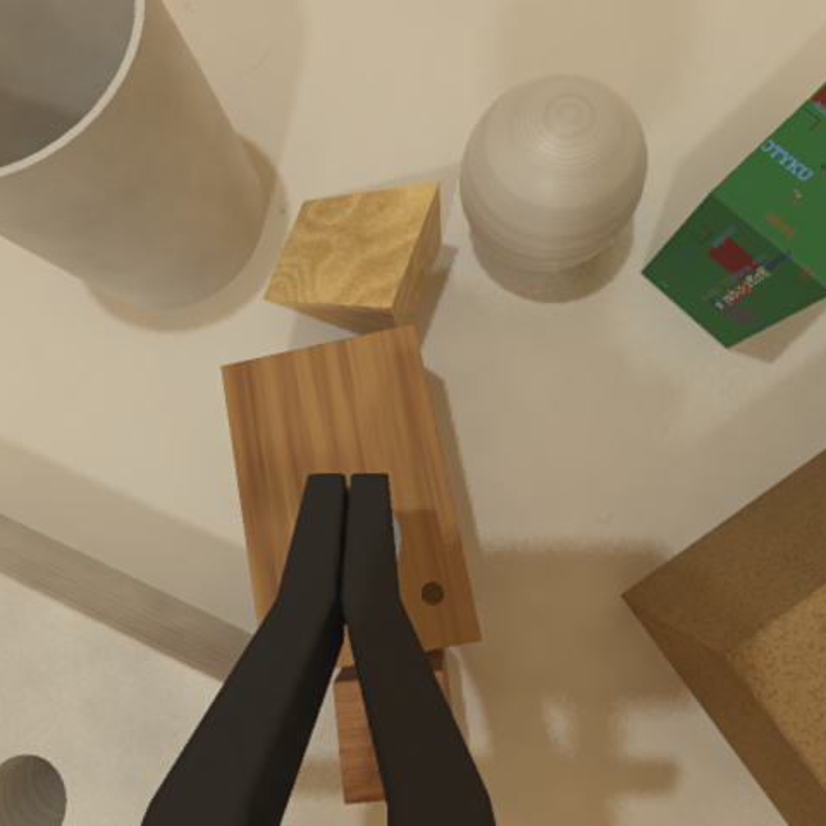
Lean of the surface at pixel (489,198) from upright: 28 deg
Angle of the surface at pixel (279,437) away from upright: 90 deg
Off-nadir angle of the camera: 10 deg
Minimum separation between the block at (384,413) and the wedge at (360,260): 0.009 m
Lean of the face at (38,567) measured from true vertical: 0 deg
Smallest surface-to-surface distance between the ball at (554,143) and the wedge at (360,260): 0.007 m
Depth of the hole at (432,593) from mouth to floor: 0.004 m
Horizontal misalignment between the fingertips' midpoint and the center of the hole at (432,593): 0.028 m
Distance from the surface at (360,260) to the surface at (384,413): 0.062 m
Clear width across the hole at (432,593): 0.006 m
